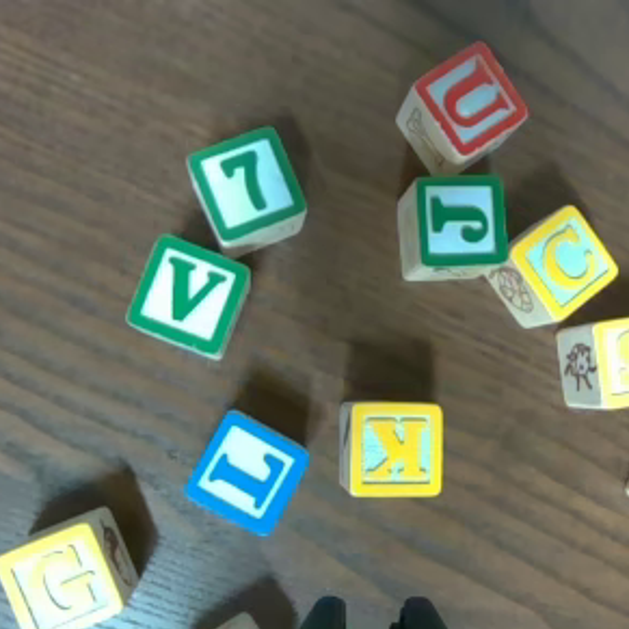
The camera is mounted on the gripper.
**Question:** how wide is the green-framed cube located at (195,282), more than 6.9cm? Reply YES or NO.
**Answer:** NO

**Question:** What's the camera's distance to the block located at (70,580)? Roughly is fine. Answer in a sentence.
**Answer:** From the viewpoint of this photo, the block located at (70,580) is 21cm away.

**Question:** I want to know how far the green-framed cube located at (195,282) is from the block located at (70,580). Roughly is fine. Answer in a sentence.
**Answer:** As the crow flies, the green-framed cube located at (195,282) to the block located at (70,580) is 10cm.

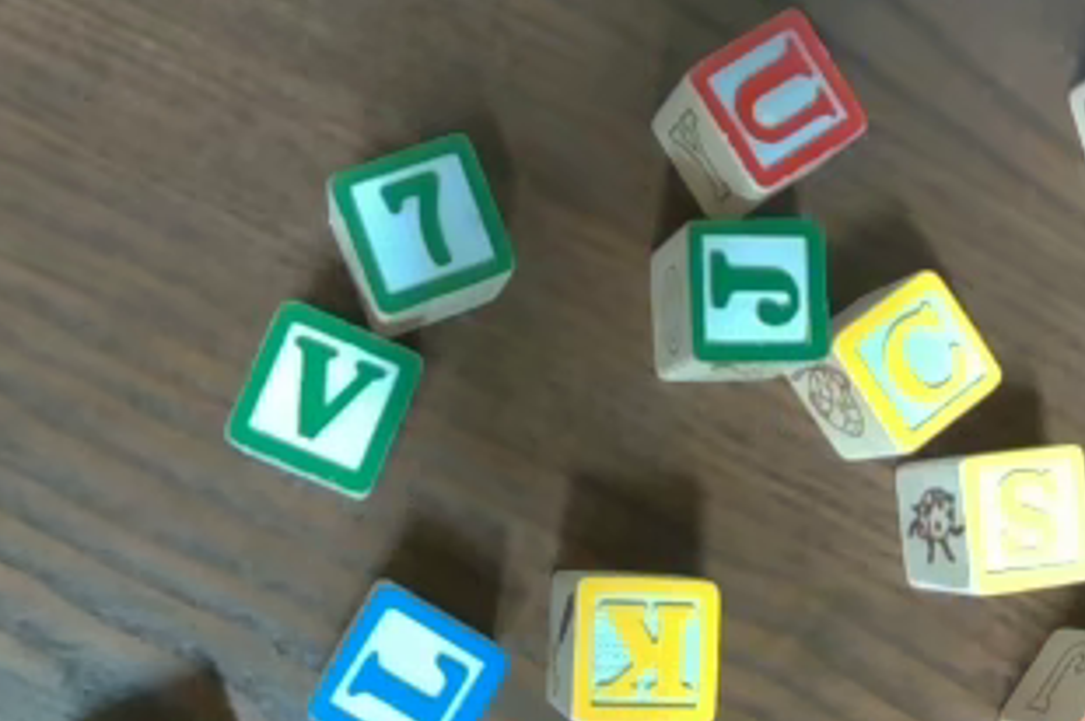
**Question:** how wide is the block located at (761,117), more than 8cm? Reply YES or NO.
**Answer:** NO

**Question:** What's the camera's distance to the green-framed cube located at (418,229)? Roughly is fine. Answer in a sentence.
**Answer:** From the viewpoint of this photo, the green-framed cube located at (418,229) is 22cm away.

**Question:** I want to know how far the green-framed cube located at (418,229) is from the block located at (761,117). Roughly is fine. Answer in a sentence.
**Answer:** As the crow flies, the green-framed cube located at (418,229) to the block located at (761,117) is 8cm.

